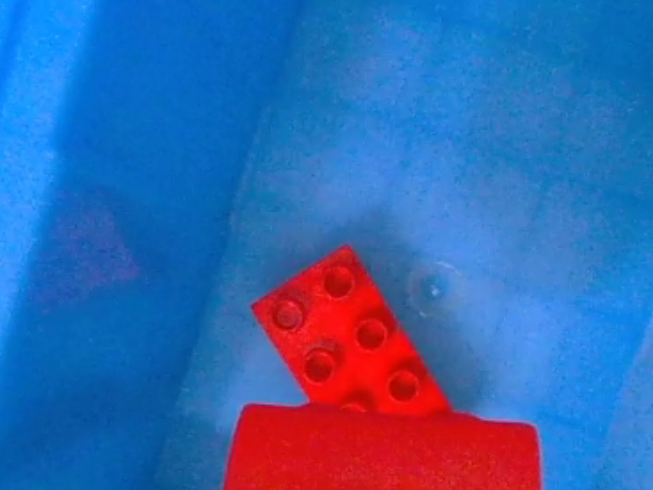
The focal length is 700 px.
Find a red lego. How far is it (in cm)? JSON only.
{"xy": [337, 334], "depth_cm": 18.8}
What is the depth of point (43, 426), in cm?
12.3
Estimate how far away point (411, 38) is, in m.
0.20
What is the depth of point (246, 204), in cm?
20.5
